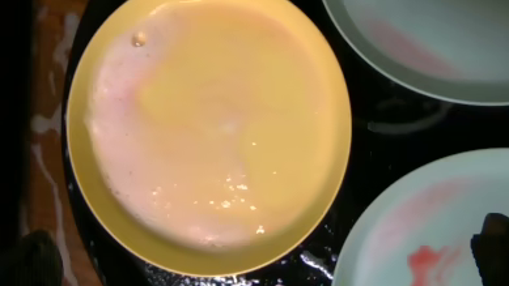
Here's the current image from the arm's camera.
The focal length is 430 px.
What's the fingertip-to-target distance if the target is the yellow plate at (215, 124)? No need to be exact. -> About 7 in.
